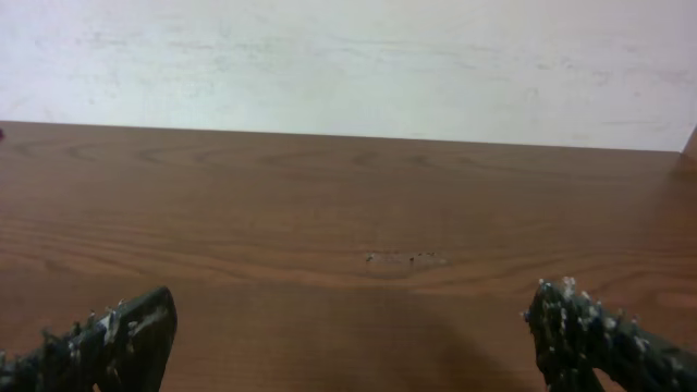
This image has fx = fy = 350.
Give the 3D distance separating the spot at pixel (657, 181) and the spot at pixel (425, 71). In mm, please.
They're about 374 millimetres apart.
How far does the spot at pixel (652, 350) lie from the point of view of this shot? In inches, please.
Somewhere near 2.5 inches.
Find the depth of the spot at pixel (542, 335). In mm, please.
I'd estimate 91 millimetres.
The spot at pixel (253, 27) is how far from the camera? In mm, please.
Roughly 532 millimetres.
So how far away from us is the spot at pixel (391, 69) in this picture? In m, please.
About 0.554 metres from the camera.
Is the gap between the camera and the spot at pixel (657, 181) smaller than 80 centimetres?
yes
